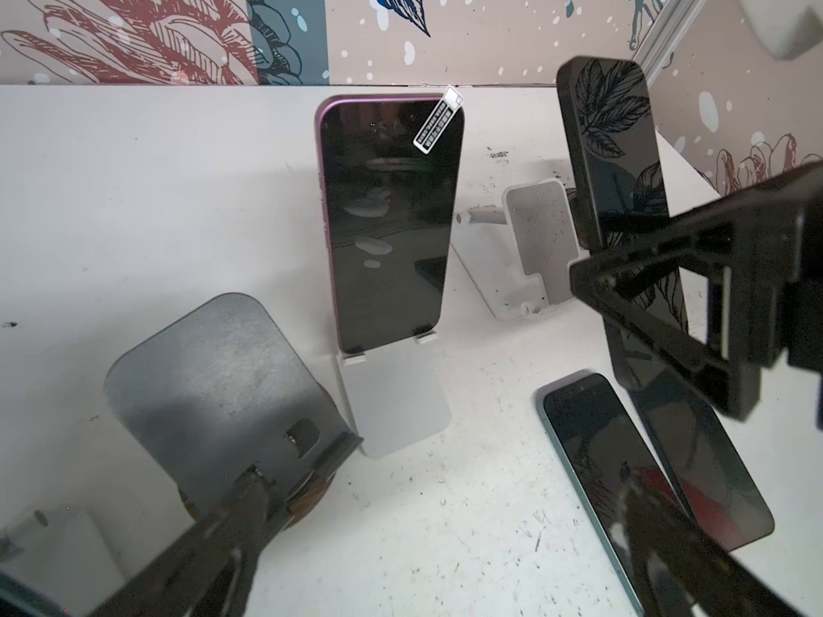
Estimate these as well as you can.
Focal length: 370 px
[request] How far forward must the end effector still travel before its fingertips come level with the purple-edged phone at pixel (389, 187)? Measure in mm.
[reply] 122 mm.
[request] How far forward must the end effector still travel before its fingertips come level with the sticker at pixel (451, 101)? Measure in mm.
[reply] 127 mm.
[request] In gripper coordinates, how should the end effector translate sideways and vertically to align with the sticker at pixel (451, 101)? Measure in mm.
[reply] It's 8 mm right and 81 mm up.
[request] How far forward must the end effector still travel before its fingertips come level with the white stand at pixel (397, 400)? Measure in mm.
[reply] 137 mm.
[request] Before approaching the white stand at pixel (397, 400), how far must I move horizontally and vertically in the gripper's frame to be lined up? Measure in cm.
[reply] Shift 2.8 cm left and 9.9 cm down.
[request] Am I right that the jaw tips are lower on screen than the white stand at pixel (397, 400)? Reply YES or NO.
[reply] YES.
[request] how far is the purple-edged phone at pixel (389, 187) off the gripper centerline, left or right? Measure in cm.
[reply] 2.3 cm left or so.
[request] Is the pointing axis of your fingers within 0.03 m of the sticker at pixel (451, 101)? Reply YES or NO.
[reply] NO.
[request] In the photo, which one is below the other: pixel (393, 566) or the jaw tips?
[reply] In the photo, pixel (393, 566) is below the jaw tips.
